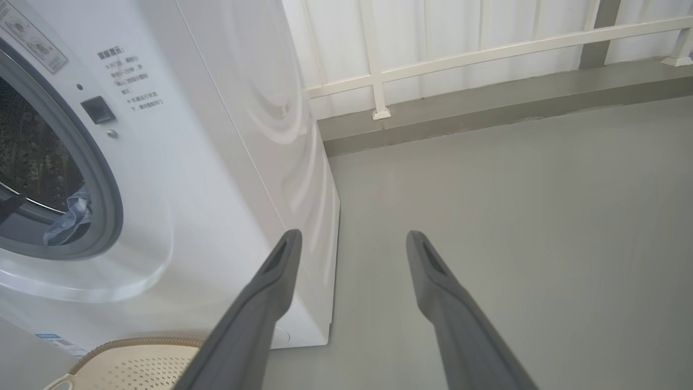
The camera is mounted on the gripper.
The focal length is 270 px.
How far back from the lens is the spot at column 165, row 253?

around 34.7 cm

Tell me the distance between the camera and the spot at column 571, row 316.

around 44.1 cm

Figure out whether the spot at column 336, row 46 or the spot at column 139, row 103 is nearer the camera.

the spot at column 139, row 103

